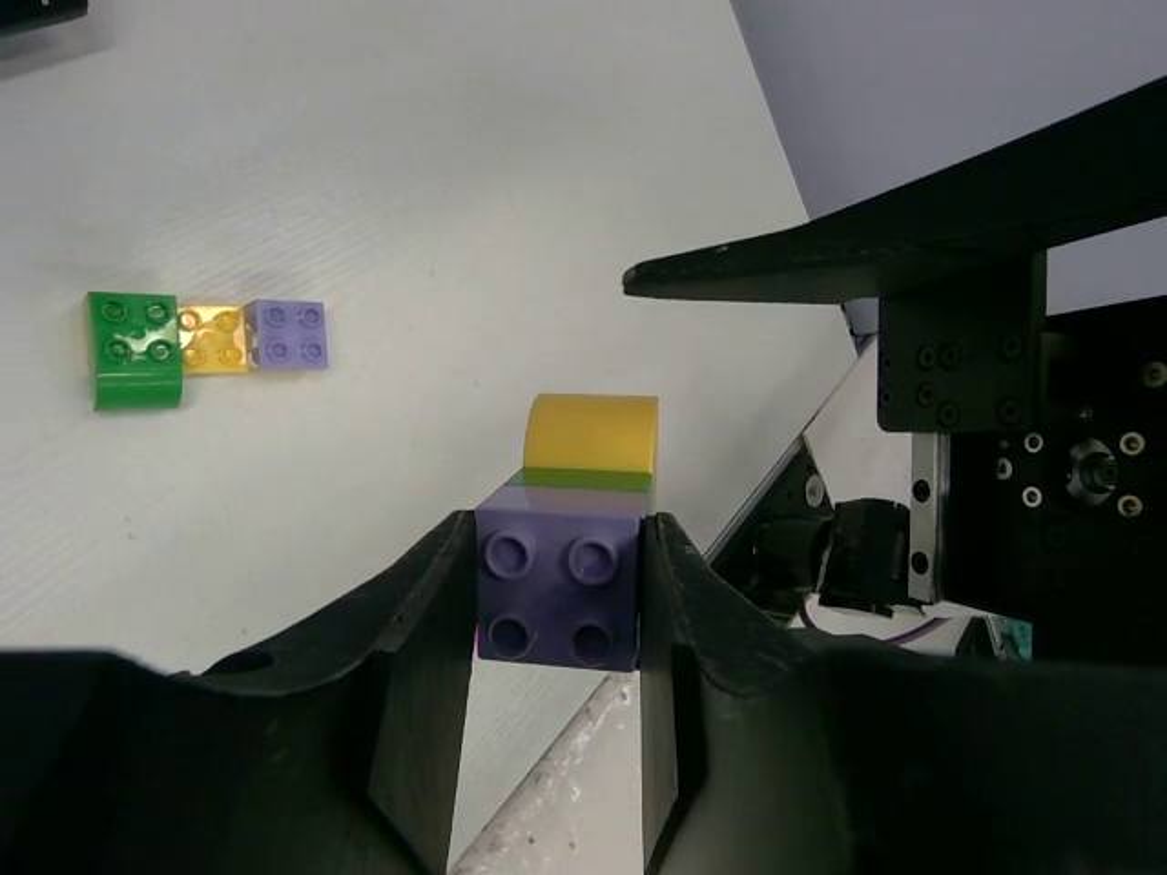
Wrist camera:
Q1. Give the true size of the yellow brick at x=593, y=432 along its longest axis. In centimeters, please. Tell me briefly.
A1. The longest side of the yellow brick at x=593, y=432 is approximately 3.1 centimeters.

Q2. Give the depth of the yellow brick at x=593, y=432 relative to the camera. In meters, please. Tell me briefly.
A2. The yellow brick at x=593, y=432 has a depth from the camera of 0.171 meters.

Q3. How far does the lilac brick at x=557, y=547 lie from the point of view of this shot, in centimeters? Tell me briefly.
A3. From where the picture was taken, the lilac brick at x=557, y=547 is about 13.3 centimeters away.

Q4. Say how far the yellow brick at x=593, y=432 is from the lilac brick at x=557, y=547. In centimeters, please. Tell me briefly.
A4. Straight-line distance, the yellow brick at x=593, y=432 to the lilac brick at x=557, y=547: 4.5 centimeters.

